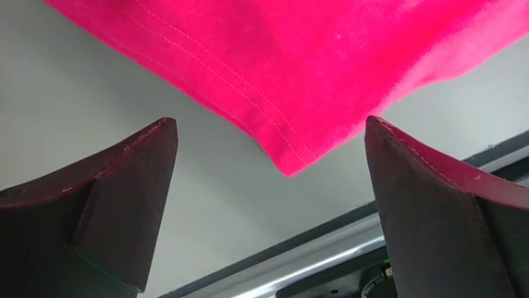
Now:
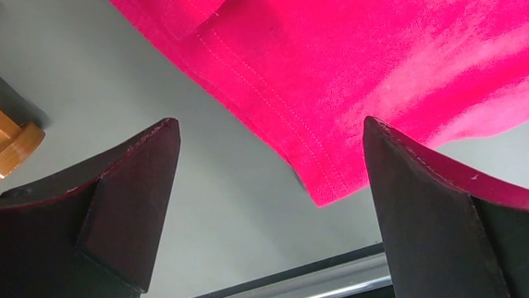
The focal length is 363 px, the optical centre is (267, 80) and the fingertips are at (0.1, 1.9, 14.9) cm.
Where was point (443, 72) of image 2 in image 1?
[395, 12]
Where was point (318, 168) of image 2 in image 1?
[279, 136]
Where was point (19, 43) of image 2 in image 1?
out of view
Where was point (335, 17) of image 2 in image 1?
out of view
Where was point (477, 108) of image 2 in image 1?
[437, 48]
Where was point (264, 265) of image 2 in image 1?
[248, 243]
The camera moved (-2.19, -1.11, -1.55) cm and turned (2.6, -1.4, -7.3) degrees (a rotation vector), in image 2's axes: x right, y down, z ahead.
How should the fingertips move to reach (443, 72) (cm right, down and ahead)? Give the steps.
Same point in image 1: (395, 12)
Lens distortion: small
With the camera's turn undone = (395, 12) rotated by (-2.6, 1.4, 7.3) degrees = (411, 46)
Shift in x = 411 − 443 = -32 px
Pixels from centre = 411 − 267 = 144 px
Depth = (focal length × move right − pixels from centre × move ahead) / shift = (363 × (-2.19) − 144 × (-1.55)) / (-32) = (-794.97 − (-223.2)) / (-32) = -571.77 / (-32) = 17.9 cm
Right of the camera = (x − centre x) × depth / focal length = (443 − 267) × 17.9 / 363 = 8.7 cm
Down from the camera = (y − centre y) × depth / focal length = (72 − 80) × 17.9 / 363 = -0.4 cm
From the fingertips = (right, down, depth) − fingertips = (8.7, -0.4, 17.9) − (0.1, 1.9, 14.9) = (8.6, -2.3, 3.0) cm
Between the fingers? no
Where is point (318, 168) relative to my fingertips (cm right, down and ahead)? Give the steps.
Same point in image 1: (279, 136)
Lens distortion: small
With the camera's turn undone = (279, 136) rotated by (-2.6, 1.4, 7.3) degrees = (280, 155)
Shift in x = 280 − 318 = -38 px
Pixels from centre = 280 − 267 = 13 px
Depth = (focal length × move right − pixels from centre × move ahead) / shift = (363 × (-2.19) − 13 × (-1.55)) / (-38) = (-794.97 − (-20.15)) / (-38) = -774.82 / (-38) = 20.4 cm
Right of the camera = (x − centre x) × depth / focal length = (318 − 267) × 20.4 / 363 = 2.9 cm
Down from the camera = (y − centre y) × depth / focal length = (168 − 80) × 20.4 / 363 = 4.9 cm
From the fingertips = (right, down, depth) − fingertips = (2.9, 4.9, 20.4) − (0.1, 1.9, 14.9) = (2.8, 3.0, 5.5) cm
Between the fingers? no
